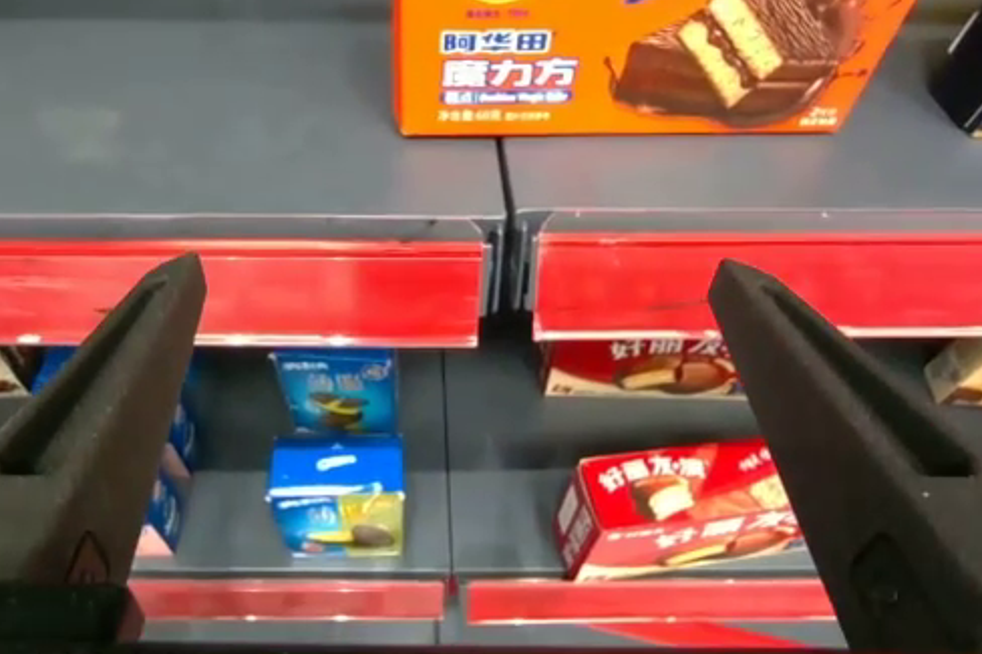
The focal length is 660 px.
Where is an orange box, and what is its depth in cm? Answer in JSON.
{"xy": [661, 27], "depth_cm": 22.5}
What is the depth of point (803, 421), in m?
0.094
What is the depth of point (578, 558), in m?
0.531
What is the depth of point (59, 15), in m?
0.327
